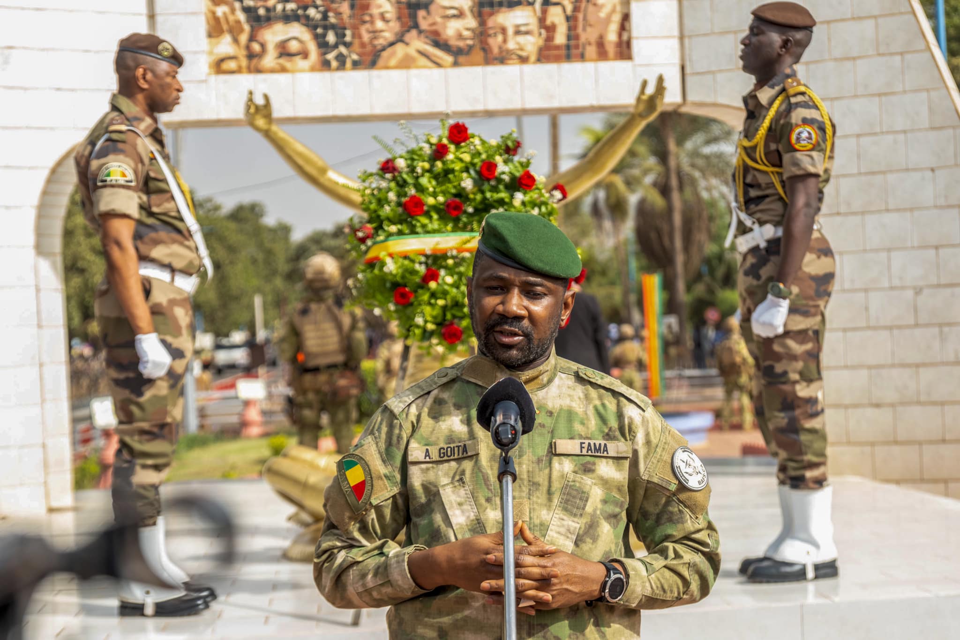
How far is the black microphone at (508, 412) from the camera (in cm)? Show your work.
Opposite edges: (491, 385), (527, 433)
True size across the line of sight ≈ 11.4 cm
Size in the image = sqrt((527 - 491)^2 + (433 - 385)^2) = 60 px
Focal length ≈ 980 px
Distance = focal length * true size / size in the image = 980 * 11.4 / 60 = 186.2 cm
